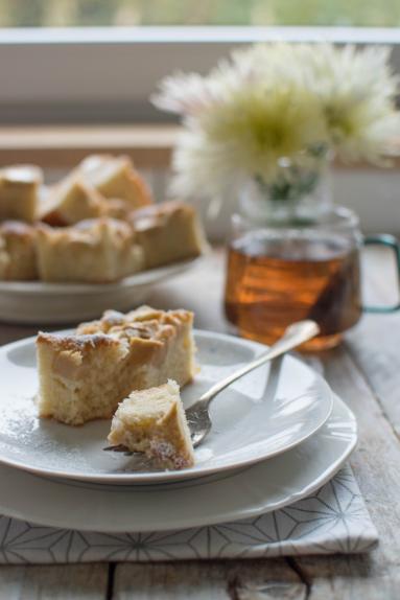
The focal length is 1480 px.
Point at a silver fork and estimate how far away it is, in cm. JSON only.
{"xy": [203, 404], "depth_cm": 71.3}
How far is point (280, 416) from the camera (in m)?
0.696
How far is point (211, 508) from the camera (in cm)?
63.6
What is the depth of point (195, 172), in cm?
96.1
